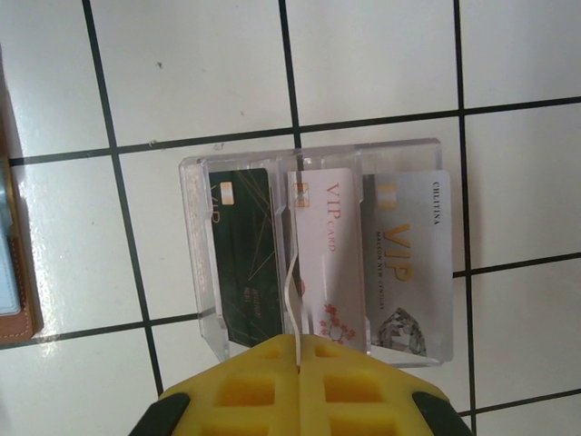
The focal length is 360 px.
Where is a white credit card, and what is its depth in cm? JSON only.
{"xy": [328, 211], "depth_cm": 16.0}
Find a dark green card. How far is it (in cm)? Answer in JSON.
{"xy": [245, 244], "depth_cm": 16.9}
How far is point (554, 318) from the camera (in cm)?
24.1
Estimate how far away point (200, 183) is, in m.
0.160
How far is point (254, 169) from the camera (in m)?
0.160
